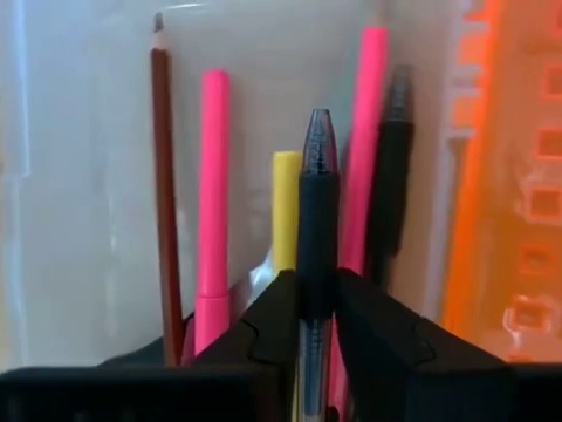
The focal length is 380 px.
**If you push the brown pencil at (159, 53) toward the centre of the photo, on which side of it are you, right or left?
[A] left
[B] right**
A

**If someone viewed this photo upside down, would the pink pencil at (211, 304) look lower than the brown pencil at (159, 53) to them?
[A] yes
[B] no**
B

